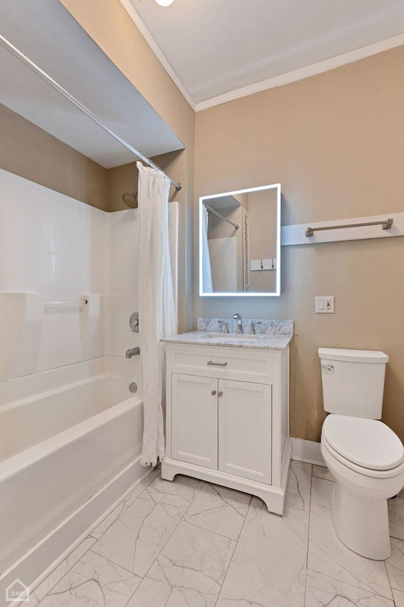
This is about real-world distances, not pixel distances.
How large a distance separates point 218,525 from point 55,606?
2.28ft

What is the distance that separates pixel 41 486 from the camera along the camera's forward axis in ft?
3.43

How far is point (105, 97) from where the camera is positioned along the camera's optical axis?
4.94 ft

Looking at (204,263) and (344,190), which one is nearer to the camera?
(344,190)

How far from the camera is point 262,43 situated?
1562mm

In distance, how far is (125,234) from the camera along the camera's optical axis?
88.2 inches

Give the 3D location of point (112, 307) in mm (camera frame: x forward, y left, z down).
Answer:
(2314, 802, 40)

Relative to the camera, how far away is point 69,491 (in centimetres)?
117

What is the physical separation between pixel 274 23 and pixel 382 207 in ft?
3.98

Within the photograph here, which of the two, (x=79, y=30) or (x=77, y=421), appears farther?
(x=77, y=421)

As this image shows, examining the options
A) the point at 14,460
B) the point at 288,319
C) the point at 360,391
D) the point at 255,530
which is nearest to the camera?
the point at 14,460

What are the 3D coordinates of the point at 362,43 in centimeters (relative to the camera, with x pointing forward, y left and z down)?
(155, -96, -156)

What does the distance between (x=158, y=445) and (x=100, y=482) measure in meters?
0.38

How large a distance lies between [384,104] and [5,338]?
268cm

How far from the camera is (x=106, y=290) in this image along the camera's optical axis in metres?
2.32

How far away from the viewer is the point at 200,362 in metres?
1.52

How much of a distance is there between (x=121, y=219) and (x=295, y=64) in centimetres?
167

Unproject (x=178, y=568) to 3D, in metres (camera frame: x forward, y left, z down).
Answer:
(1.06, 0.09, 1.09)

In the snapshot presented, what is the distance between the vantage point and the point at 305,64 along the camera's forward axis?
1.70 m

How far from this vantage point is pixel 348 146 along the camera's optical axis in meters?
1.62

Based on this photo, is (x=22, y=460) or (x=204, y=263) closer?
(x=22, y=460)

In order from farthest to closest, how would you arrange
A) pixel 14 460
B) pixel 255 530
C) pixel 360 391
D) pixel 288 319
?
pixel 288 319
pixel 360 391
pixel 255 530
pixel 14 460

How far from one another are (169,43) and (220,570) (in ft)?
8.90
